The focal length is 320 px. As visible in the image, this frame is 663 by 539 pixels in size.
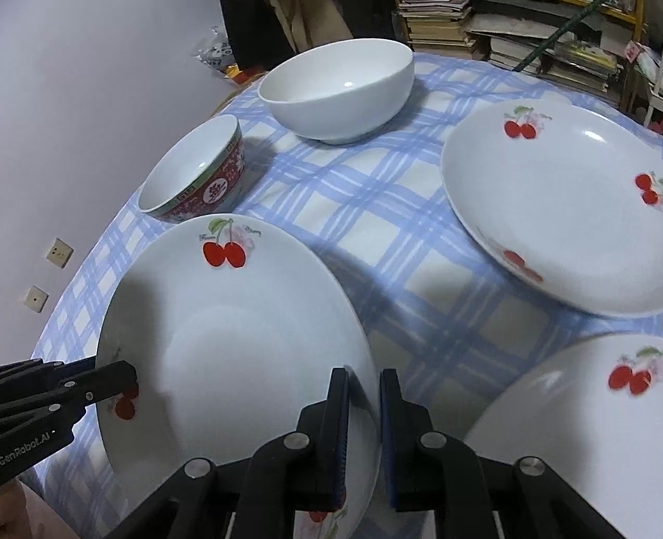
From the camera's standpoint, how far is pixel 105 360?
0.536 ft

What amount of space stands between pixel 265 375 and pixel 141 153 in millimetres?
1160

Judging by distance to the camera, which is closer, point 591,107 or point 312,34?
point 591,107

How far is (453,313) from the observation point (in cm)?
16.1

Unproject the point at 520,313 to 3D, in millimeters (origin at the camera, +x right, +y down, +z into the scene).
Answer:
(99, 22, 147)

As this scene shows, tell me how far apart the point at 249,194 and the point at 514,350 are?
229mm

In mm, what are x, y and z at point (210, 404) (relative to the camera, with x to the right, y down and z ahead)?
(-70, 74, 160)

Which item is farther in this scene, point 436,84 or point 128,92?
point 128,92

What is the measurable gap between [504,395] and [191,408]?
166 mm

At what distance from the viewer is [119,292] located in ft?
0.55

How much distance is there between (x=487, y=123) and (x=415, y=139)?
0.06 meters

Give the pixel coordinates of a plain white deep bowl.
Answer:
(341, 91)

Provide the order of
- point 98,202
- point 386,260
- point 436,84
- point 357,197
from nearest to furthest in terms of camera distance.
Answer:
point 386,260 → point 357,197 → point 436,84 → point 98,202

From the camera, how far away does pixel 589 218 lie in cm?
15.8

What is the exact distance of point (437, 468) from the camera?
64 mm

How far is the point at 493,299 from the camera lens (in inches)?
6.17

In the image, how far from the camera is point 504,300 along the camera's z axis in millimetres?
154

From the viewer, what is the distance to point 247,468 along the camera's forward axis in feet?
0.21
